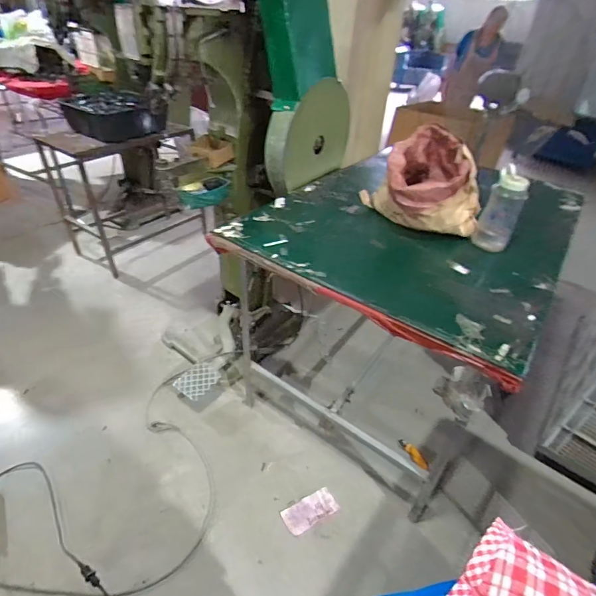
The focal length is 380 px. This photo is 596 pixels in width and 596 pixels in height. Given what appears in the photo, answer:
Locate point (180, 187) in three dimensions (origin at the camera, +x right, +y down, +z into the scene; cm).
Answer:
(-38.8, -36.6, 126.2)

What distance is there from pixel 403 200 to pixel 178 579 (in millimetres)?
1250

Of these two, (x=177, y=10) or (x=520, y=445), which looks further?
(x=520, y=445)

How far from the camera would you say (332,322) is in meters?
2.046

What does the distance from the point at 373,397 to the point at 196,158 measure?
1.261 metres

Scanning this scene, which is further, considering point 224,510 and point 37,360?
point 37,360

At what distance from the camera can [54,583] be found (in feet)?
3.532

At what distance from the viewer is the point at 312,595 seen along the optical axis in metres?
1.084

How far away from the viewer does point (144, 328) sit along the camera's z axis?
1.923 metres

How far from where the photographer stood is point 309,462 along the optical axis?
1408 mm

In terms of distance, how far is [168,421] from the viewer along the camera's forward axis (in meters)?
1.482

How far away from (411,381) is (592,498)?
29.24 inches

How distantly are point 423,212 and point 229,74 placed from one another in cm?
78.1

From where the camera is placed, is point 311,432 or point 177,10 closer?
point 177,10

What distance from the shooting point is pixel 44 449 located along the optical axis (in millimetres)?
1393

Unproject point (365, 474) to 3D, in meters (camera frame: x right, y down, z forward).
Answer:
(0.245, 0.640, 1.382)

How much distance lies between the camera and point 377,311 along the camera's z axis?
32.86 inches

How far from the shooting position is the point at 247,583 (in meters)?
1.092

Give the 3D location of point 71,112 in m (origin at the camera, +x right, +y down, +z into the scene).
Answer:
(-1.171, -0.959, 1.967)

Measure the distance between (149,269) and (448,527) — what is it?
1.994m

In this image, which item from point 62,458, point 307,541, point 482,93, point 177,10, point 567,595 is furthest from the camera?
point 482,93

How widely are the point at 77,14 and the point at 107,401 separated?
217.6 cm

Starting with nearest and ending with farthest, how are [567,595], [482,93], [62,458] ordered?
1. [567,595]
2. [62,458]
3. [482,93]
